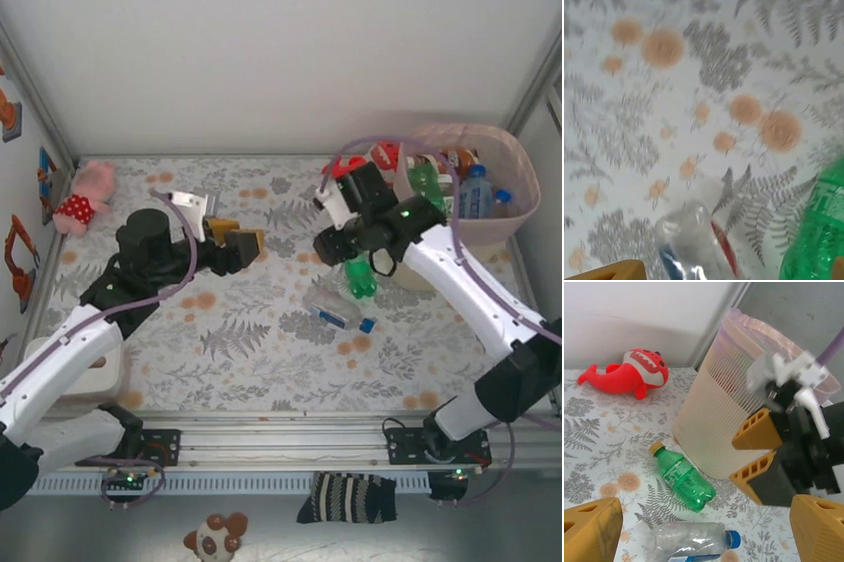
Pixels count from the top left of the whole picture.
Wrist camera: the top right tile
Is the green bottle at (x=837, y=226) further away from the camera than the surface at (x=828, y=138)? Reply YES or NO. -> NO
Range to the surface at (x=601, y=15)? Give it in millimeters. Just the number. -> 377
Compute the depth difference, the surface at (x=657, y=152) minus the surface at (x=673, y=268). Give it in millimeters. Just the number. -> 65
Tell which is farther away: the surface at (x=603, y=110) or the surface at (x=834, y=232). -> surface at (x=603, y=110)
At what distance from the camera does the surface at (x=741, y=140) appear? Give it in millimeters. Just the number. -> 341
How much distance lies between the surface at (x=828, y=138) and the surface at (x=603, y=110), point to point? Give it in millimeters. Just the number. -> 226
